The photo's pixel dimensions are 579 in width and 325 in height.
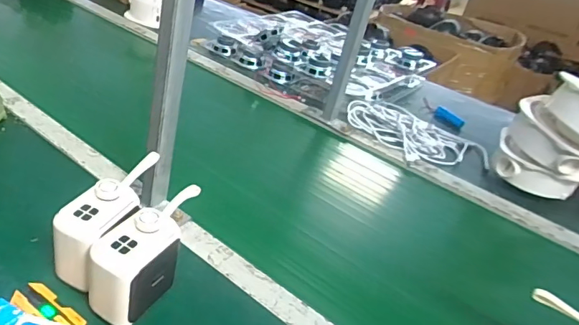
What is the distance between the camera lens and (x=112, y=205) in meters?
0.460

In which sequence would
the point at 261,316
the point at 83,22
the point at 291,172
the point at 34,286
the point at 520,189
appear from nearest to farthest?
the point at 34,286, the point at 261,316, the point at 520,189, the point at 291,172, the point at 83,22

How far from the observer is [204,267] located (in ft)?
1.771

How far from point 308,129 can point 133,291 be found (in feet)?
2.175

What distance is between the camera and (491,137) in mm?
1072

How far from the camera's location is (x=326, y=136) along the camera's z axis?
979 mm

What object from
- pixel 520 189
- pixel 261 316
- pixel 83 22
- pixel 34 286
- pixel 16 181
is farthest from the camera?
pixel 83 22

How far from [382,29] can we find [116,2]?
965 mm

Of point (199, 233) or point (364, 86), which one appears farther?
point (364, 86)

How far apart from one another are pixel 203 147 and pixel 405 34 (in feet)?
4.072

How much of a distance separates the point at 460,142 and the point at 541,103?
163 millimetres

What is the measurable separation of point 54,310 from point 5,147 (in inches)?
13.78

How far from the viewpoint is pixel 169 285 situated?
486 millimetres

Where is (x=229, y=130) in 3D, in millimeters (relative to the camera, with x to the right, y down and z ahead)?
(-159, -84, 1209)

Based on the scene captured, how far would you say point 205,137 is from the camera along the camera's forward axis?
123.9cm

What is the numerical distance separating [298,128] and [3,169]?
613 millimetres

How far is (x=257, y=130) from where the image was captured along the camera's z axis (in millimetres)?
1149

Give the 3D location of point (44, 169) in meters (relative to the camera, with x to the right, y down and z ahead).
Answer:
(-0.347, 0.010, 0.622)

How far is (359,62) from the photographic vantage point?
3.939 ft

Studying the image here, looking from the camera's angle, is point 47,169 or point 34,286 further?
point 47,169

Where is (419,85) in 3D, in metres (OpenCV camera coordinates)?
(0.316, -0.191, 1.234)

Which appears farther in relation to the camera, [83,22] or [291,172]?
[83,22]

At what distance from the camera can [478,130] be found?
3.643ft
